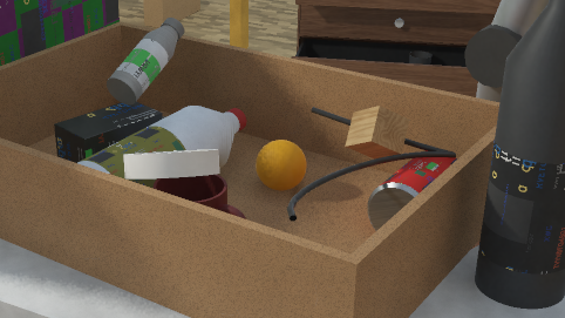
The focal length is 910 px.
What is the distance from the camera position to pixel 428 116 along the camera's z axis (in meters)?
1.101

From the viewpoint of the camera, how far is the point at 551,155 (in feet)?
2.723

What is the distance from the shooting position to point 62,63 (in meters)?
1.230

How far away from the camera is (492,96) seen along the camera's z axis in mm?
1138

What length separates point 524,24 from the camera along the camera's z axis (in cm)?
108.9

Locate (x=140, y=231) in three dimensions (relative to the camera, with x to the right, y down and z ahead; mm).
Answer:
(-136, 69, 863)

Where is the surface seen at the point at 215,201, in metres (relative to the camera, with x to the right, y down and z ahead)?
(-0.068, 0.043, 0.920)

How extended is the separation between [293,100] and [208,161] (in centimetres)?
32.7

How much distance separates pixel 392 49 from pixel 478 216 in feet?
6.512

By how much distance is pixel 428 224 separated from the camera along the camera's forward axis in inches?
33.85

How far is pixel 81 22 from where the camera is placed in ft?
4.568

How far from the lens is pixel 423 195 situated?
84.8cm

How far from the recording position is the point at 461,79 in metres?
2.672

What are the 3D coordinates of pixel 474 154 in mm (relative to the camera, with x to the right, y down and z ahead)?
(191, -4, 932)
